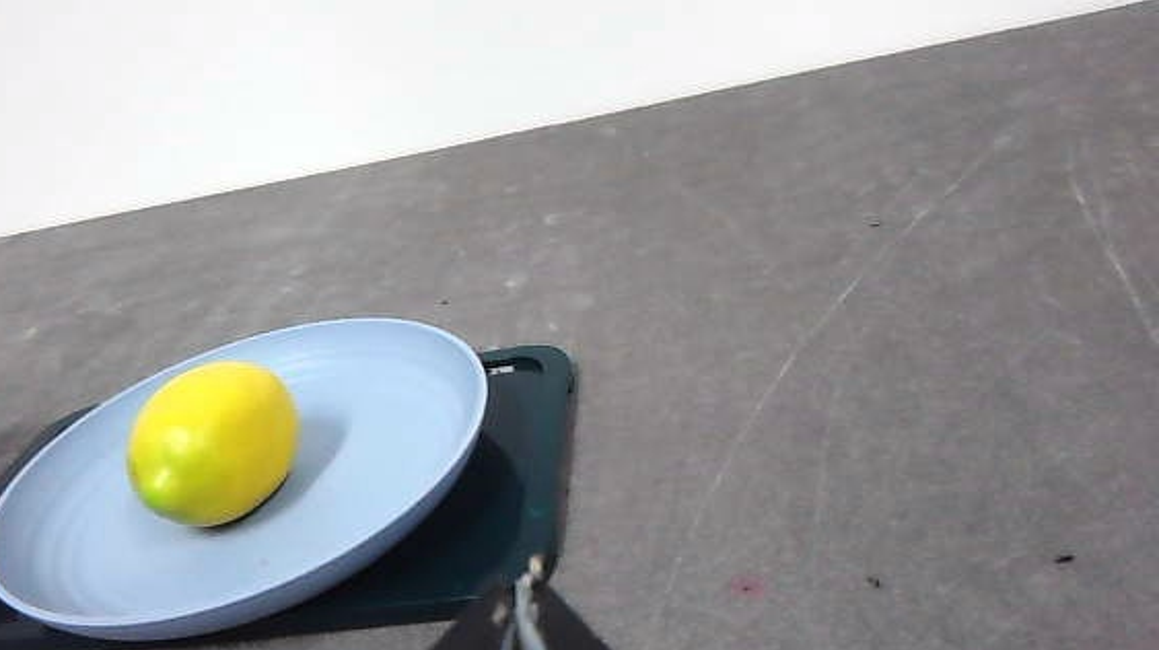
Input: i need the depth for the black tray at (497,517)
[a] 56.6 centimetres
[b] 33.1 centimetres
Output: b
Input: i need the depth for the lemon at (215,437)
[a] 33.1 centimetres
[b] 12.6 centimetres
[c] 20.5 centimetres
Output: a
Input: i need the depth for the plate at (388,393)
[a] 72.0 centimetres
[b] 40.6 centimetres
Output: b
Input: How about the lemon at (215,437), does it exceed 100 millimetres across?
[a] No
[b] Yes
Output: a
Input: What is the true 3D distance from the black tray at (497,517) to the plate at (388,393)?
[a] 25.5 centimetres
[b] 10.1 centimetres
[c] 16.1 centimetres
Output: b
